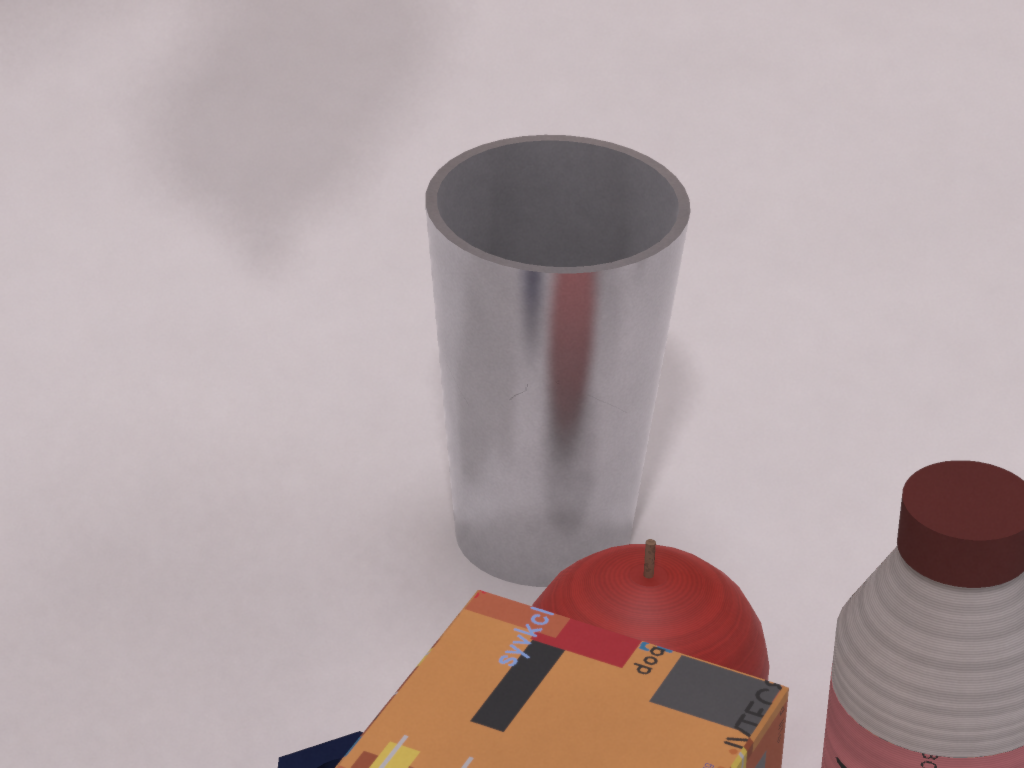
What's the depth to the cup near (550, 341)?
Somewhere near 0.922 m.
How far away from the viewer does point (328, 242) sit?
Around 1.118 m.
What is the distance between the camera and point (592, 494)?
Around 0.959 m.
